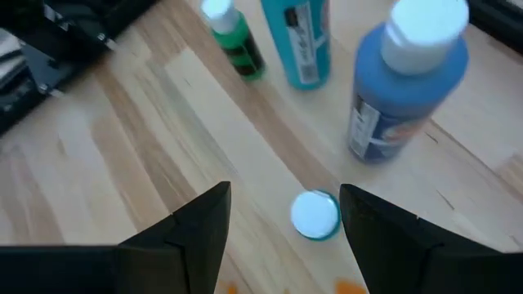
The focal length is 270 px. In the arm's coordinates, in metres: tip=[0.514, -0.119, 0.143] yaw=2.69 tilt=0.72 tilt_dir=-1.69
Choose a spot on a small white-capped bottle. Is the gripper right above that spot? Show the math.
Small white-capped bottle: pixel (315, 216)
Going straight down, the gripper lands at: (305, 206)
Gap right in the picture ≈ 0.005 m
Gap up in the picture ≈ -0.005 m
Picture right, in the arm's axes = (cos(yaw), sin(yaw)) = (cos(2.69), sin(2.69)) = (-0.900, 0.436)
Picture up, in the arm's axes = (-sin(yaw), cos(yaw)) = (-0.436, -0.900)
Move = gap right · picture right + gap up · picture up = 0.005 · (-0.900, 0.436) + (-0.005) · (-0.436, -0.900) = (-0.002, 0.007) m
New position = tip + move = (0.514, -0.119) + (-0.002, 0.007) = (0.512, -0.112) m
Length of the move = √((-0.002)² + 0.007²) = 0.007 m
Lined up (within 0.02 m)? 0.007 < 0.02, so yes
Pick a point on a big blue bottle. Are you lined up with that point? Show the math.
Big blue bottle: pixel (405, 90)
Going straight down, the gripper lands at: (305, 206)
Gap right in the picture ≈ 0.053 m
Gap up in the picture ≈ 0.048 m
Picture right, in the arm's axes = (cos(yaw), sin(yaw)) = (cos(2.69), sin(2.69)) = (-0.900, 0.436)
Picture up, in the arm's axes = (-sin(yaw), cos(yaw)) = (-0.436, -0.900)
Move = gap right · picture right + gap up · picture up = 0.053 · (-0.900, 0.436) + 0.048 · (-0.436, -0.900) = (-0.069, -0.020) m
New position = tip + move = (0.514, -0.119) + (-0.069, -0.020) = (0.445, -0.139) m
Length of the move = √((-0.069)² + (-0.020)²) = 0.072 m
Lined up (within 0.02 m)? 0.072 ≥ 0.02, so no
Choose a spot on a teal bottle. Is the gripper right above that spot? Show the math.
Teal bottle: pixel (296, 41)
Going straight down, the gripper lands at: (305, 206)
Gap right in the picture ≈ -0.003 m
Gap up in the picture ≈ 0.128 m
Picture right, in the arm's axes = (cos(yaw), sin(yaw)) = (cos(2.69), sin(2.69)) = (-0.900, 0.436)
Picture up, in the arm's axes = (-sin(yaw), cos(yaw)) = (-0.436, -0.900)
Move = gap right · picture right + gap up · picture up = -0.003 · (-0.900, 0.436) + 0.128 · (-0.436, -0.900) = (-0.053, -0.117) m
New position = tip + move = (0.514, -0.119) + (-0.053, -0.117) = (0.461, -0.236) m
Length of the move = √((-0.053)² + (-0.117)²) = 0.128 m
Lined up (within 0.02 m)? 0.128 ≥ 0.02, so no
